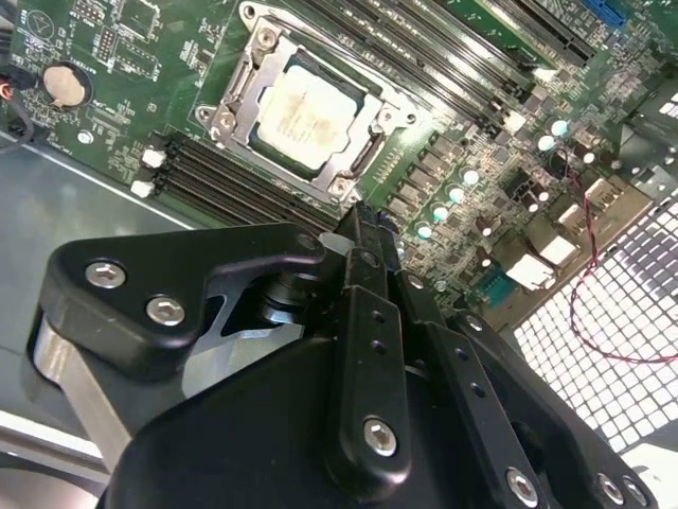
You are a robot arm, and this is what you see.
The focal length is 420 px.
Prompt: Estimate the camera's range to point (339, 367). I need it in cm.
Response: I'd say 7.5cm.

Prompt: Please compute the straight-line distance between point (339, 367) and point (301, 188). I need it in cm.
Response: ~17.7cm

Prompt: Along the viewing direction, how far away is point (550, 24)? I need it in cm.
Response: Point (550, 24) sits about 18.7cm away.

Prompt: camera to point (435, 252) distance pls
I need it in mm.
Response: The camera is 264mm from point (435, 252).

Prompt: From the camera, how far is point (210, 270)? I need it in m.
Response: Roughly 0.083m.

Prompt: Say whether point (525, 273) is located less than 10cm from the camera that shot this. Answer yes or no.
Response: No.

